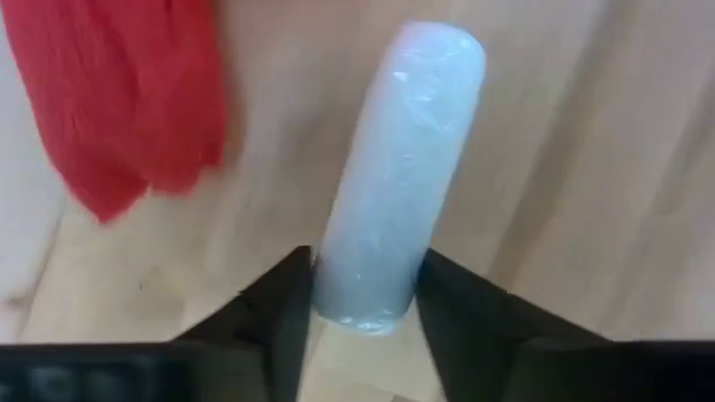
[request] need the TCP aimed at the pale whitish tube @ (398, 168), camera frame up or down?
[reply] Up.
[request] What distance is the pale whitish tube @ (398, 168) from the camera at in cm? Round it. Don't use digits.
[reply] Nine centimetres.
